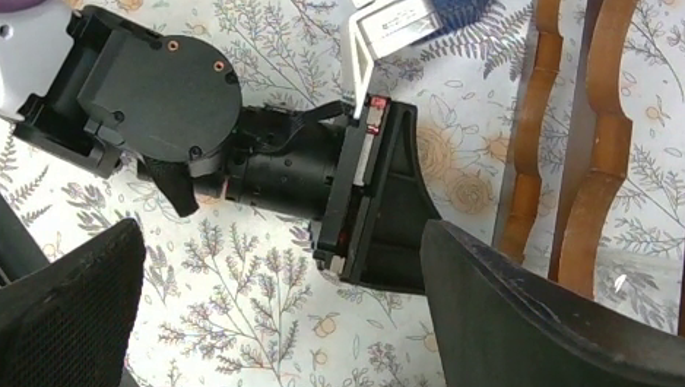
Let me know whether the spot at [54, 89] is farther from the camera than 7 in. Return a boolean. True
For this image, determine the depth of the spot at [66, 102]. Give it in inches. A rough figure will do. 12
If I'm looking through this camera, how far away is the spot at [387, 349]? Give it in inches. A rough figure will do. 16
